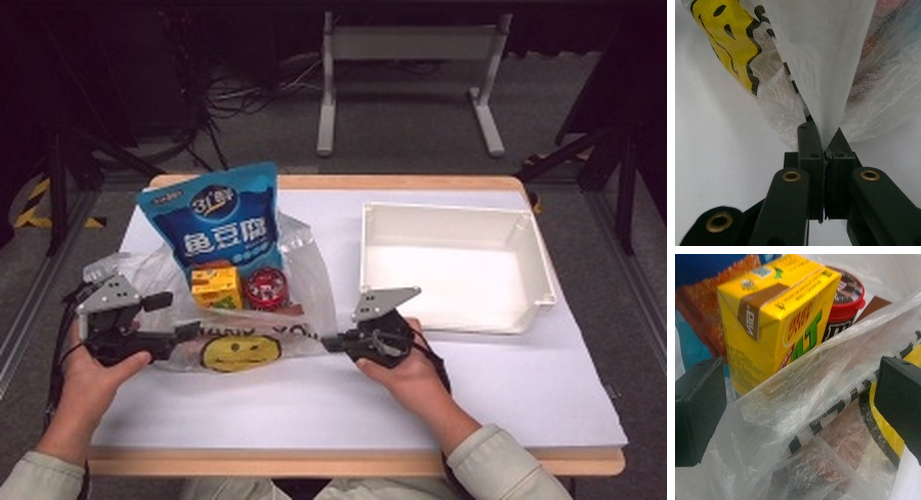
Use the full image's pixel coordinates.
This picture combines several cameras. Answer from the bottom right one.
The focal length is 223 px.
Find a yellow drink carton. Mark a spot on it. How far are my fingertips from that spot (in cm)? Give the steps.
Where the fingertips would meet: pixel (806, 381), depth ≈ 11.2 cm
Yellow drink carton: pixel (776, 318), depth ≈ 10.5 cm
Ahead = object depth - fingertip depth = 10.5 - 11.2 = -0.7 cm
Right of the fingertips ≈ -1.4 cm
Down from the fingertips ≈ -3.0 cm
Total distance = √(ahead² + right² + down²) = √((-0.7)² + (-1.4)² + (-3.0)²) = 3.4 cm
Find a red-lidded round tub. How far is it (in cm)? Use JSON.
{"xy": [846, 297], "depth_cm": 17.7}
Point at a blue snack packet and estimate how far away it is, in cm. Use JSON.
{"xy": [692, 311], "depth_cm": 13.3}
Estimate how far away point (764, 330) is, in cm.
11.3
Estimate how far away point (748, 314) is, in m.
0.112
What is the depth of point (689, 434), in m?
0.074
